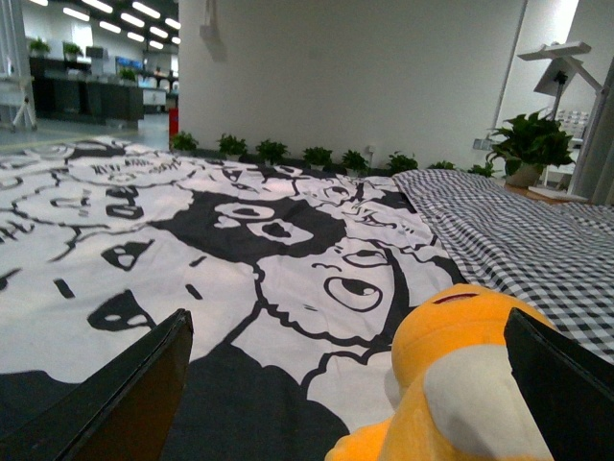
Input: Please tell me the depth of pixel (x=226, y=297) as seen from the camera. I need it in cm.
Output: 44.5
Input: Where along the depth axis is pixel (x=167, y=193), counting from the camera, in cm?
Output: 86.5
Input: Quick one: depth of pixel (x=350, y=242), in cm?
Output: 69.5
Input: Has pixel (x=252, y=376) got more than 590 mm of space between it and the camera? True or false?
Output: False.
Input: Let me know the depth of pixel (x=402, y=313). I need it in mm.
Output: 459
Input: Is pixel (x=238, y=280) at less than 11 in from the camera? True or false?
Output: False.
